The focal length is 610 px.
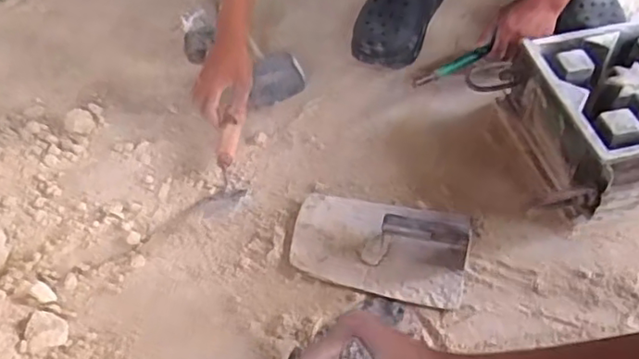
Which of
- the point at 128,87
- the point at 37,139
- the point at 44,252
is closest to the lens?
the point at 44,252

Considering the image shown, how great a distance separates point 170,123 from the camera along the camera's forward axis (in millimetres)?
992

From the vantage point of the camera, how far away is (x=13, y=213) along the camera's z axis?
863mm

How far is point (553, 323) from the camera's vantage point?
0.734m

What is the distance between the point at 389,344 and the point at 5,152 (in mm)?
746

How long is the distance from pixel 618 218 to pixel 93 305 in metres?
0.690

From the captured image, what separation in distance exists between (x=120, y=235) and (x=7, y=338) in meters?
0.191

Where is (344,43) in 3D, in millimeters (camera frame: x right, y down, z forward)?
(46, -247, 1109)

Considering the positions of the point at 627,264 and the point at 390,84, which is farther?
the point at 390,84

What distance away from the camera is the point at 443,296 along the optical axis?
29.57 inches

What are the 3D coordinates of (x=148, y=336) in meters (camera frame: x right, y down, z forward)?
(-0.209, 0.192, 0.749)

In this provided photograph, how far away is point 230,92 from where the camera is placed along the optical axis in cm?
94.0

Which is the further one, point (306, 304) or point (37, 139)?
point (37, 139)

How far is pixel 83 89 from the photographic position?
3.394ft

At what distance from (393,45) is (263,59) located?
0.210 metres

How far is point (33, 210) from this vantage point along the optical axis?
874mm

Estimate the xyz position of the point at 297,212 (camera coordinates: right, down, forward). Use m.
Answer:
(-0.030, 0.046, 0.850)

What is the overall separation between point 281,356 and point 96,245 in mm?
314

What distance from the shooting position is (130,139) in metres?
0.970

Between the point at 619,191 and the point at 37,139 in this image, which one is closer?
the point at 619,191

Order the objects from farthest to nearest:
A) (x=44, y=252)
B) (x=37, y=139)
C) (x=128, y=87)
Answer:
(x=128, y=87) > (x=37, y=139) > (x=44, y=252)

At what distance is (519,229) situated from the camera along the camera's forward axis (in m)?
0.815

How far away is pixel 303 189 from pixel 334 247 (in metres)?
0.117
